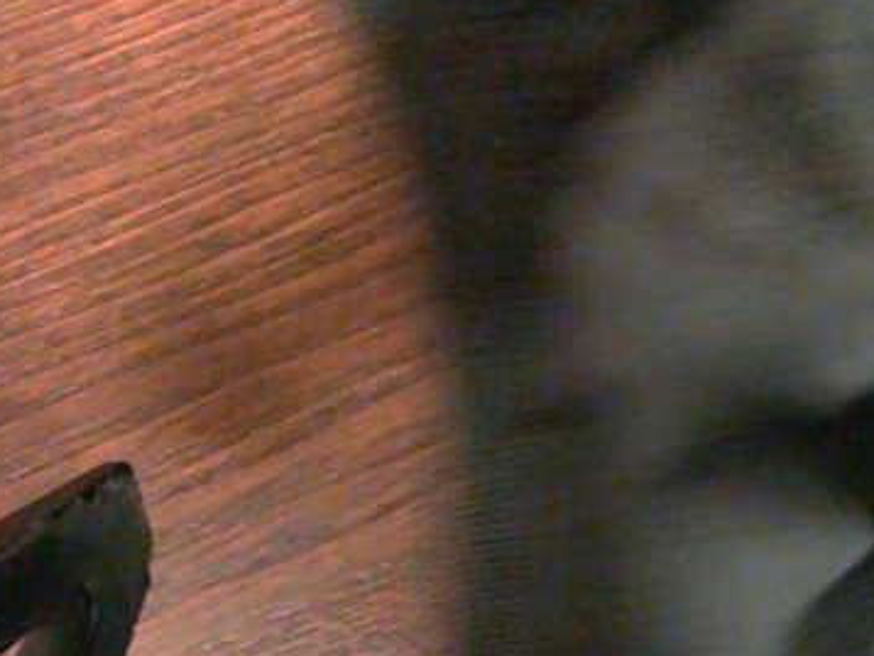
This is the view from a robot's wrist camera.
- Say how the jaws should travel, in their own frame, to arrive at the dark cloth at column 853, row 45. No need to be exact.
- 5cm to the right, 4cm up, 5cm forward
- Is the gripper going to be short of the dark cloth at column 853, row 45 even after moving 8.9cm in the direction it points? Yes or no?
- No
